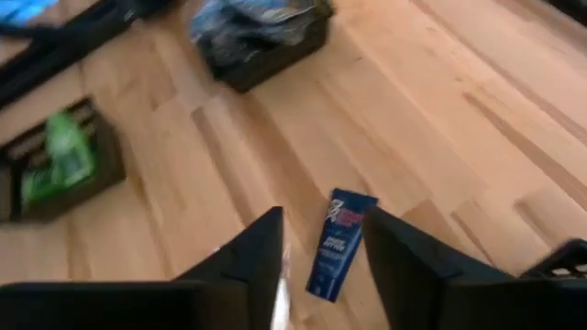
A ruler laid along the dark blue tube at (338,245) would read about 10cm.
Side to side, the width of the dark blue tube at (338,245) is about 4cm.
The dark blue tube at (338,245) is at a depth of 27cm.
